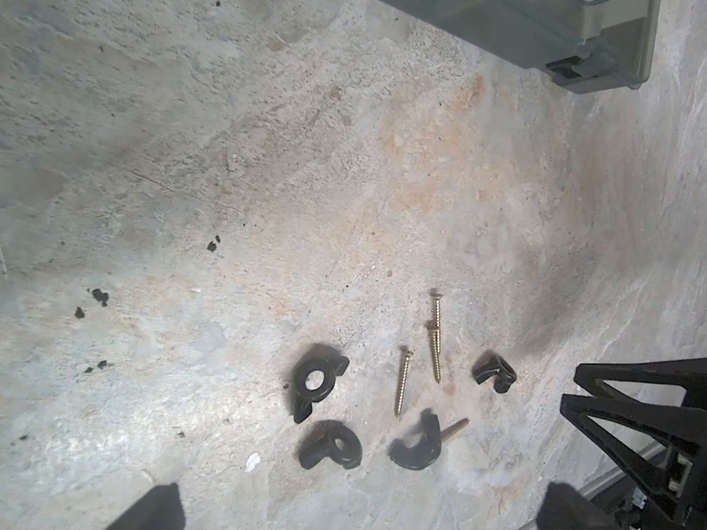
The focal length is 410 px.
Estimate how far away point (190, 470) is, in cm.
18.9
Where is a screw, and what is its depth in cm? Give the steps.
Location: (408, 354)
Opposite edges: (399, 415), (407, 349)
Size in pixels = sqrt((407 - 399)^2 + (415 - 349)^2) = 66 px
Actual size: about 3.9 cm
Distance = focal length * actual size / size in pixels = 410 * 3.9 / 66 = 24.2 cm
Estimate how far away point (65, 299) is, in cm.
15.4
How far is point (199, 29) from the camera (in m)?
0.168
